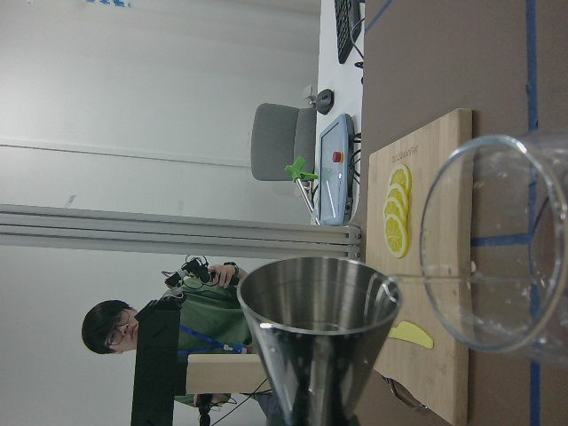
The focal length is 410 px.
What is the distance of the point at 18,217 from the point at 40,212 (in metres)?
0.031

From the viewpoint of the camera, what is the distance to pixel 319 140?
129.5 cm

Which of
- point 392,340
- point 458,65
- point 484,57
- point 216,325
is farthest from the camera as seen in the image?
point 216,325

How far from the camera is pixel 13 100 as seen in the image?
245.8 centimetres

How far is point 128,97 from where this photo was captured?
8.457ft

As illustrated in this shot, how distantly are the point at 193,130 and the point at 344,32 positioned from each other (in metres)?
1.645

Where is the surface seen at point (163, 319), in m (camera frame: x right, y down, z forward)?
(-0.362, 0.311, 1.238)

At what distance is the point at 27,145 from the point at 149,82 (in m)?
0.809

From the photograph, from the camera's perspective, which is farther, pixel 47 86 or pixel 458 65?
pixel 47 86

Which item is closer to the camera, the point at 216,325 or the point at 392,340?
the point at 392,340

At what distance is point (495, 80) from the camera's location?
410 mm

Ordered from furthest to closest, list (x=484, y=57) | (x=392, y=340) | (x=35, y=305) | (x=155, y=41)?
1. (x=155, y=41)
2. (x=35, y=305)
3. (x=392, y=340)
4. (x=484, y=57)

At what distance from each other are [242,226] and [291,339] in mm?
531

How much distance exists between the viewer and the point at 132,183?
8.322 ft

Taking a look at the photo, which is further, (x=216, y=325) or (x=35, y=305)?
(x=35, y=305)

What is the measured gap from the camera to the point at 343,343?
14.8 centimetres

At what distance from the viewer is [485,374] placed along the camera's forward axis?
397 millimetres

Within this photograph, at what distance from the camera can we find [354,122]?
3.569ft

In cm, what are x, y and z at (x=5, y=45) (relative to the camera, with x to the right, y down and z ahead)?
(-168.6, -102.7, 247.9)

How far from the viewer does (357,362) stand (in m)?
0.154

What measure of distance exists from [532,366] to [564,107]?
0.213 m

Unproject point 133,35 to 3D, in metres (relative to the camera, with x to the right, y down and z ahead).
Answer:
(-0.957, -1.145, 2.616)

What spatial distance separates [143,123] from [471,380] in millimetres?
2524
